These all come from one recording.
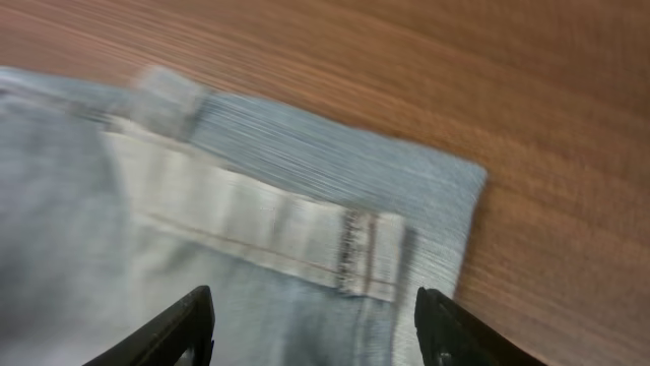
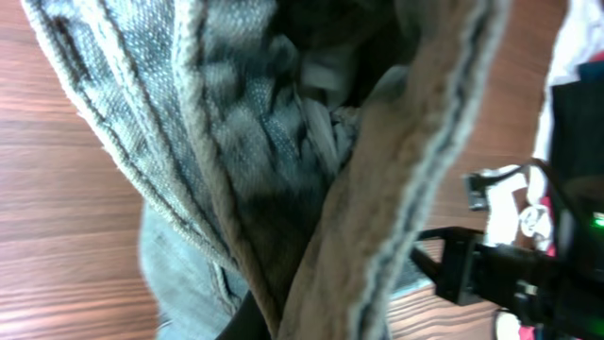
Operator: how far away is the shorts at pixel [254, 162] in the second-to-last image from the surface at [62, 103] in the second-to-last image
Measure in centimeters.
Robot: roughly 12.2cm
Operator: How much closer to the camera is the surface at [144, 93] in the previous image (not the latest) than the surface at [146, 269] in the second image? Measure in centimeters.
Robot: 5.2cm
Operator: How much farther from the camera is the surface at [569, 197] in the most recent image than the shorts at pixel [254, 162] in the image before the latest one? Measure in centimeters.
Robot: 3.6cm
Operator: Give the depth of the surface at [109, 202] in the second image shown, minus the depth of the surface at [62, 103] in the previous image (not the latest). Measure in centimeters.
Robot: 4.2cm
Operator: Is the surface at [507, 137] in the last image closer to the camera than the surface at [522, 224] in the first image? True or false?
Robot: false
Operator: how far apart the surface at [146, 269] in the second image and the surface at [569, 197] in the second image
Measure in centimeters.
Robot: roughly 31.7cm
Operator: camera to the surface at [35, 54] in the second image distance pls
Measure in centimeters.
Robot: roughly 20.5cm
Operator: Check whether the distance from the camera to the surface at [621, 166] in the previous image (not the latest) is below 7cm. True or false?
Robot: false
